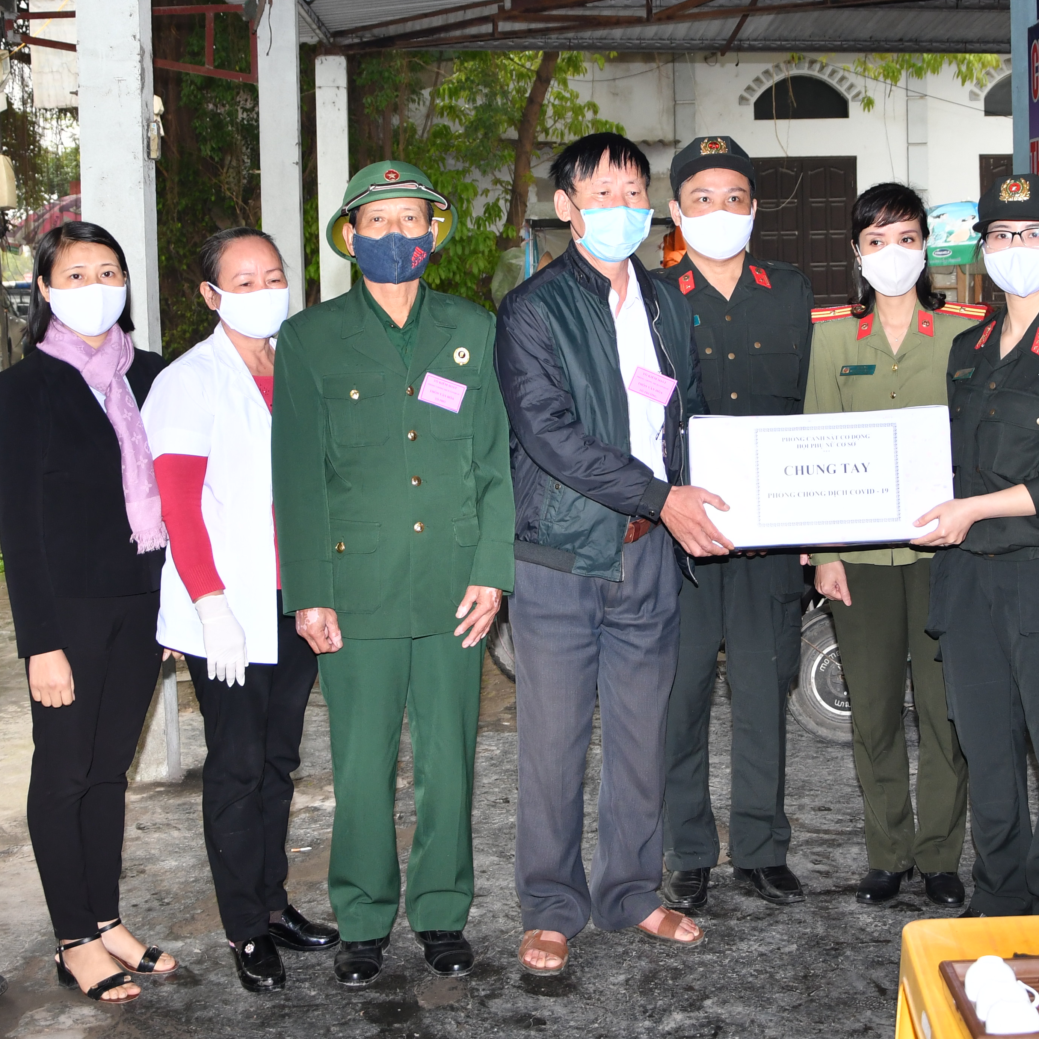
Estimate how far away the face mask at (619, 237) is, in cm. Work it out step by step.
Opposite edges: (581, 235), (648, 235)
Real size ≈ 14.2 cm
Size in the image = 648 - 581 = 67 px
Focal length ≈ 1800 px
Depth = focal length * real size / size in the image = 1800 * 14.2 / 67 = 381.5 cm
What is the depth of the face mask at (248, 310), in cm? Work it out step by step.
Opposite edges: (216, 311), (288, 311)
Real size ≈ 15.1 cm
Size in the image = 288 - 216 = 72 px
Depth = focal length * real size / size in the image = 1800 * 15.1 / 72 = 377.5 cm
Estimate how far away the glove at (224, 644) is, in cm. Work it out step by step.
Opposite edges: (215, 592), (232, 685)
Real size ≈ 19.4 cm
Size in the image = sqrt((232 - 215)^2 + (685 - 592)^2) = 95 px
Depth = focal length * real size / size in the image = 1800 * 19.4 / 95 = 367.6 cm
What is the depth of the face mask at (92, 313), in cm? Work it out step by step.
Opposite edges: (48, 302), (127, 295)
Real size ≈ 16.3 cm
Size in the image = sqrt((127 - 48)^2 + (302 - 295)^2) = 79 px
Depth = focal length * real size / size in the image = 1800 * 16.3 / 79 = 371.4 cm
